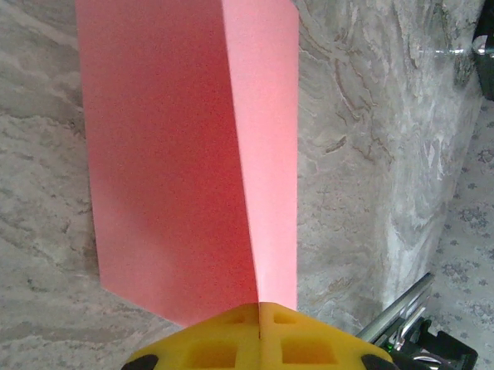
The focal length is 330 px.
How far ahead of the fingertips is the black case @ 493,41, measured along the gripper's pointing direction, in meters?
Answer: 0.339
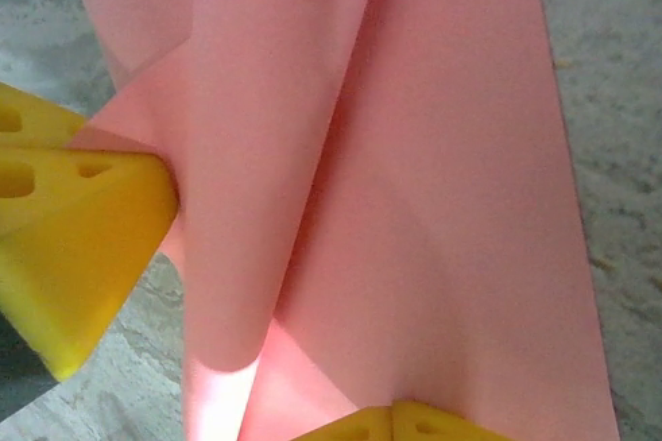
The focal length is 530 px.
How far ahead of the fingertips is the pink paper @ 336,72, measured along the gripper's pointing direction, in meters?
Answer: 0.008
